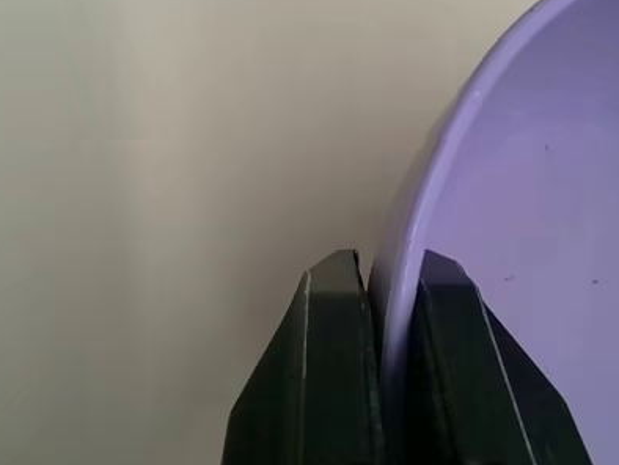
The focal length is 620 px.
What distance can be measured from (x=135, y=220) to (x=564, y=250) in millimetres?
98

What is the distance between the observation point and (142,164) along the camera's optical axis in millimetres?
156

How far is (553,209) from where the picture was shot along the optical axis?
0.120 m

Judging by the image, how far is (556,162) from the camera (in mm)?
119

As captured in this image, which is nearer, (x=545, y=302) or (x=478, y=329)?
(x=478, y=329)

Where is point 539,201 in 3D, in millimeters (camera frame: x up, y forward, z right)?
(6, 119, 45)

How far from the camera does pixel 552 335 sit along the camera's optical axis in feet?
0.403

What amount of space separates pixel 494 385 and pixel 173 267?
0.328ft

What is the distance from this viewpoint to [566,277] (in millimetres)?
123

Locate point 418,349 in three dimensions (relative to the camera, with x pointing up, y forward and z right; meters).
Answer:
(-0.013, 0.068, 0.012)

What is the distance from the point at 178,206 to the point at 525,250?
8.2 centimetres

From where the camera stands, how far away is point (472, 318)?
0.068 metres

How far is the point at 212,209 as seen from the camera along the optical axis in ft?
0.504

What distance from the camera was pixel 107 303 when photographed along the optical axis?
0.145 metres

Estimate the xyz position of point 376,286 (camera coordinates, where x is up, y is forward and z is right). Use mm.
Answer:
(-7, 77, 8)

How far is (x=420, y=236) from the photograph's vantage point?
0.229 ft

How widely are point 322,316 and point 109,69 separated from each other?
0.119m

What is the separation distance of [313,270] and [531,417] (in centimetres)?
3.1
